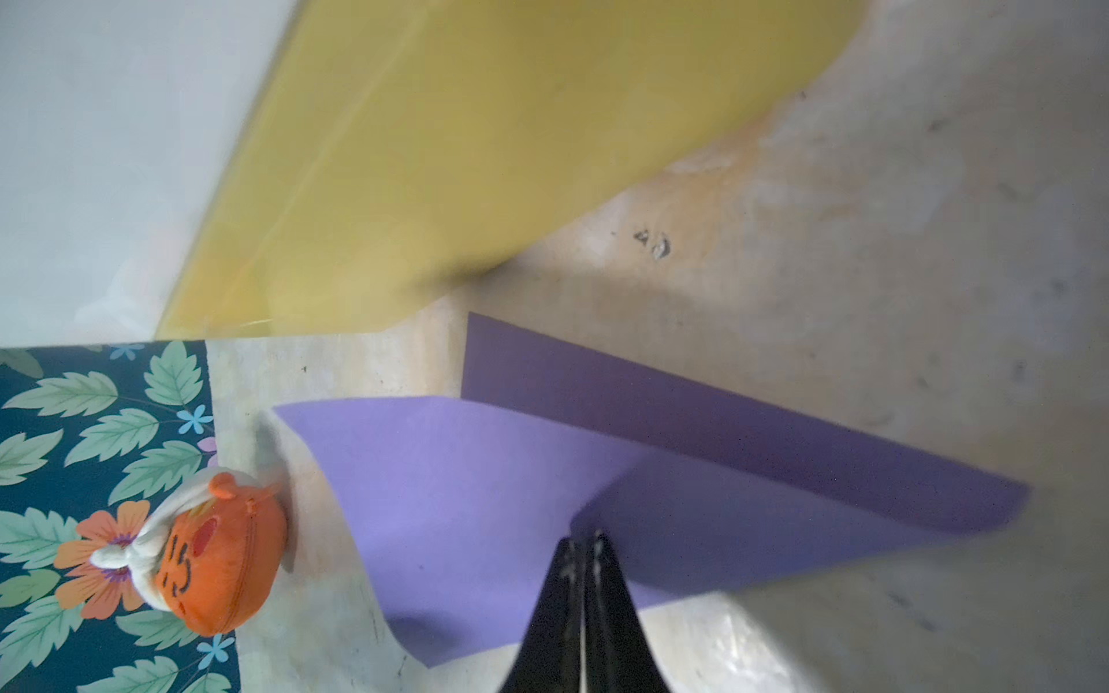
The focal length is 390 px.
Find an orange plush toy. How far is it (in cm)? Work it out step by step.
Position in the image: (202, 556)
Edges: (165, 501), (254, 613)
Apparent size = √((254 − 165)² + (613 − 501)²) = 143 px
Actual size ≈ 9.3 cm
Distance = focal length × actual size / apparent size = 390 × 9.3 / 143 = 25.4 cm
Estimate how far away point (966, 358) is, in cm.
6.7
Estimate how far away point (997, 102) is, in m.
0.06
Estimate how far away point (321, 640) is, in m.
0.26
